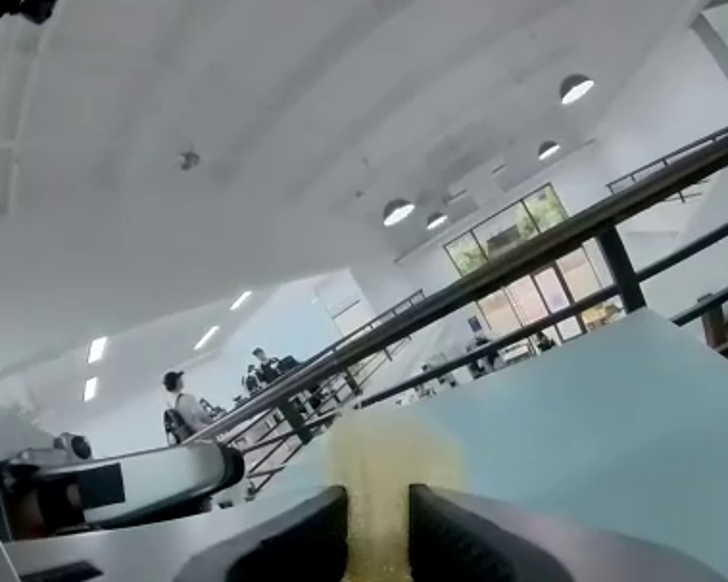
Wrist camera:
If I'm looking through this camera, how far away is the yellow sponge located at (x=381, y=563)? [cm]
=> about 8.3 cm
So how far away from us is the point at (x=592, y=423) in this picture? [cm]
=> about 34.8 cm
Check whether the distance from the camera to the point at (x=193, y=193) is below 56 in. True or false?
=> false
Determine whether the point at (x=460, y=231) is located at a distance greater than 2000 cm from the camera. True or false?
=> false
